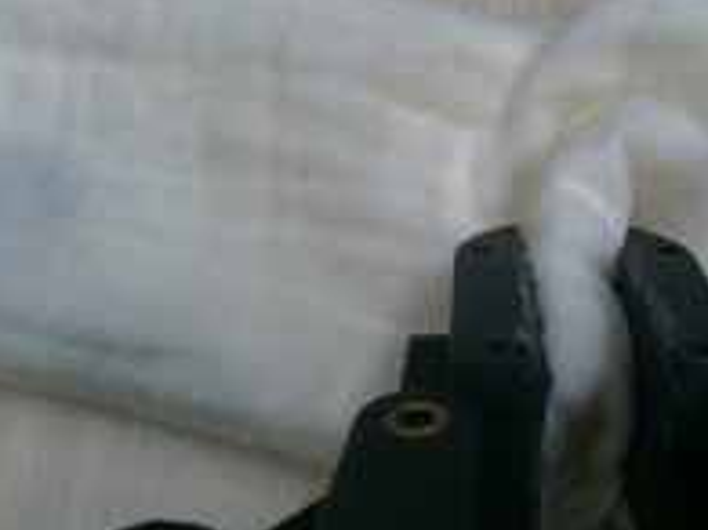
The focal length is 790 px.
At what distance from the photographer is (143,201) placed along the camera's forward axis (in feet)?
0.35

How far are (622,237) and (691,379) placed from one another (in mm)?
31

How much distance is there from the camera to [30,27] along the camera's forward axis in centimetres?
12.4

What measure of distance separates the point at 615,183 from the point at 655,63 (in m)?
0.03

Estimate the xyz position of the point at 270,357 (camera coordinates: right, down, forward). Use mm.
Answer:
(-9, 11, 96)

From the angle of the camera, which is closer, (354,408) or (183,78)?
(354,408)

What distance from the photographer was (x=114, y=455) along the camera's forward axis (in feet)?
0.31

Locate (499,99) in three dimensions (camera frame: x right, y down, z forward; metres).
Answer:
(0.022, -0.025, 0.114)

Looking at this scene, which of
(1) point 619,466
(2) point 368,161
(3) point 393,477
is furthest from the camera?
(2) point 368,161

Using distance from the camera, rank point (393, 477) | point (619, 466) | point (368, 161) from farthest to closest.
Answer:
1. point (368, 161)
2. point (619, 466)
3. point (393, 477)

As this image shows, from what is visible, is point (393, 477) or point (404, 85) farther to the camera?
point (404, 85)

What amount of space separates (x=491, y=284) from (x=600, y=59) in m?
0.05

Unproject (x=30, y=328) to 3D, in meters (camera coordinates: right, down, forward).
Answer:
(-0.037, 0.007, 0.099)

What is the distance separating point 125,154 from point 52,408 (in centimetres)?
3.4

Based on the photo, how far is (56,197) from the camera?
10.7cm

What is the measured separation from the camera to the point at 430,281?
98mm

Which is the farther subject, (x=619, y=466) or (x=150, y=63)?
(x=150, y=63)

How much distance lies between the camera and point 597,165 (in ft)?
0.34

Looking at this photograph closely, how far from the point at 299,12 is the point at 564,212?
5.1 cm

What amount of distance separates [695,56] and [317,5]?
58 mm

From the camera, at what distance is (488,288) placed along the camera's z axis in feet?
0.29

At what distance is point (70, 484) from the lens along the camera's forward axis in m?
0.10

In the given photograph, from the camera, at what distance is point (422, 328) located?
0.10 m
